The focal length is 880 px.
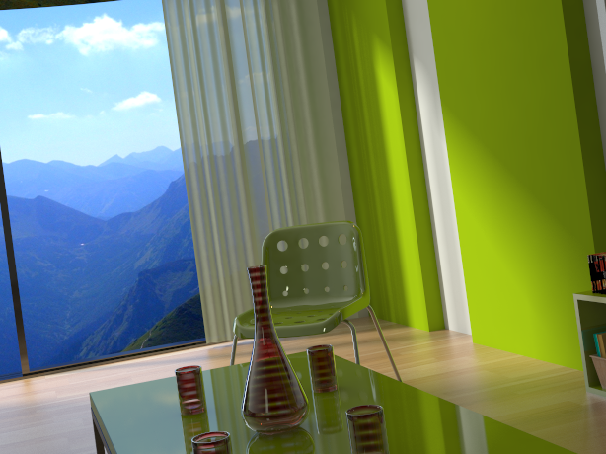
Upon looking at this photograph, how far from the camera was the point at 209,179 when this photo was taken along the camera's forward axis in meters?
5.44

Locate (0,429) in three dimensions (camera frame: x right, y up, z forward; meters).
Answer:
(-1.38, -0.93, 4.01)

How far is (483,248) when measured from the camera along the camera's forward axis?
4.37 meters

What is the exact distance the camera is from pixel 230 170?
5.51 meters

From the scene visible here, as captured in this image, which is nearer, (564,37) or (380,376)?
(380,376)

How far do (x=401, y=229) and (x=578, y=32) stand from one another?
1971mm

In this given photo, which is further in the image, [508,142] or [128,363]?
[128,363]

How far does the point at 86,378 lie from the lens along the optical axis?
499 cm

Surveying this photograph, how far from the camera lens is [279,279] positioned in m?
3.77

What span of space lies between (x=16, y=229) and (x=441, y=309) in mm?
7482

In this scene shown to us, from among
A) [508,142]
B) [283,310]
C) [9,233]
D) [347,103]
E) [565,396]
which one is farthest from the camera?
[347,103]

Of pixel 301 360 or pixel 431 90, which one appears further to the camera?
pixel 431 90

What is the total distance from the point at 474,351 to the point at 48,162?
319 inches

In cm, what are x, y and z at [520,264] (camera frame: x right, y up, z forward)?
(100, -17, 407)

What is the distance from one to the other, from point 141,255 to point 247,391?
9.62m

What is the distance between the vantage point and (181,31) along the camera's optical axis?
5385mm

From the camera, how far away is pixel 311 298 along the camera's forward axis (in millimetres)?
3734

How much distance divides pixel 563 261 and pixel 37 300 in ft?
28.6

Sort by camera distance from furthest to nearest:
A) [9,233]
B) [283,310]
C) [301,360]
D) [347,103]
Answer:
[347,103] > [9,233] > [283,310] > [301,360]

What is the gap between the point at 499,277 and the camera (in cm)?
426

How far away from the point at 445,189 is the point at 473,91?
2.53ft

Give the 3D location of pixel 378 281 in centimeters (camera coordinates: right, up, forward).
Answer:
(49, -35, 569)

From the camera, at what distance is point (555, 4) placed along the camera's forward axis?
3538 mm
